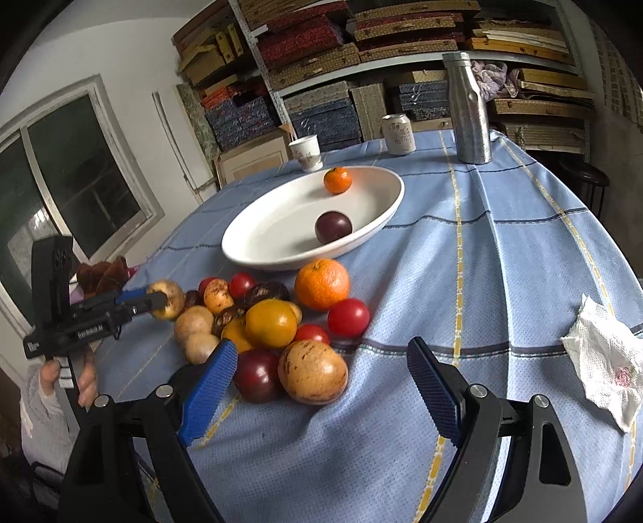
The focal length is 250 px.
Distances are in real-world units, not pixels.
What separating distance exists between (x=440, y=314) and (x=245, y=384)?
148mm

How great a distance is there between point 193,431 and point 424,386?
8.9 cm

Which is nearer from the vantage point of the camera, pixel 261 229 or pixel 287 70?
pixel 261 229

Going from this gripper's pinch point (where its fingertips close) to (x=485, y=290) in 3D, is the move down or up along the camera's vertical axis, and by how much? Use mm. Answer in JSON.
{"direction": "up", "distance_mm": 24}

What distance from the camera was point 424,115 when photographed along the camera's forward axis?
3.374 feet

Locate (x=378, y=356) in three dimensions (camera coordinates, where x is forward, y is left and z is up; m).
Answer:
(0.166, -0.039, -0.058)

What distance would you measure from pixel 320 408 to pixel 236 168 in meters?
1.674

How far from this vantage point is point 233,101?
4.374 feet

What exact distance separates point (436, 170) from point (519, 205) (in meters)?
0.176

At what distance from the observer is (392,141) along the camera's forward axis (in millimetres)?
462

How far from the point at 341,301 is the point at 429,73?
1428mm

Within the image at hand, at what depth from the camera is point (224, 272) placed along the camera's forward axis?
32.9 centimetres

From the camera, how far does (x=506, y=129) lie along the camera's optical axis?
0.832 m

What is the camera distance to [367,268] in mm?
241

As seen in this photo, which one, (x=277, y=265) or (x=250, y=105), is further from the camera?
(x=250, y=105)

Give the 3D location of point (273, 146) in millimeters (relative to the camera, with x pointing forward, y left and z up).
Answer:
(1341, 299, 773)

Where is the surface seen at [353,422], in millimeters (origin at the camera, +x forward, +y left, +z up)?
(132, -19, -91)

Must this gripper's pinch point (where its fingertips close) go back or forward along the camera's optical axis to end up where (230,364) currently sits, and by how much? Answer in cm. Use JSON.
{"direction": "back", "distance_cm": 2.3}

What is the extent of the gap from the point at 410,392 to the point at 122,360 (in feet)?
1.179

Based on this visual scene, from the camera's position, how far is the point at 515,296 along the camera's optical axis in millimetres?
151

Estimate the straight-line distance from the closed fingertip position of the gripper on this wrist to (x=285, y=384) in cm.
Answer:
3.9

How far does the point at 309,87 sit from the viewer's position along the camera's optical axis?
3.761ft

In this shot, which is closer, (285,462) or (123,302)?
(285,462)

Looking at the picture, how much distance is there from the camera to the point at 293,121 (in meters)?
1.297

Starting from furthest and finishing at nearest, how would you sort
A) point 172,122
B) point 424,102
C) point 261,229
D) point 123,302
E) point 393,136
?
point 172,122 > point 424,102 > point 393,136 > point 261,229 > point 123,302

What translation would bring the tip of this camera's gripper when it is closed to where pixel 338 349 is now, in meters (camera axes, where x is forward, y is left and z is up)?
(0.051, -0.010, -0.020)

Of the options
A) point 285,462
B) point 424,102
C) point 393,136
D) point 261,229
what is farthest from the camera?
point 424,102
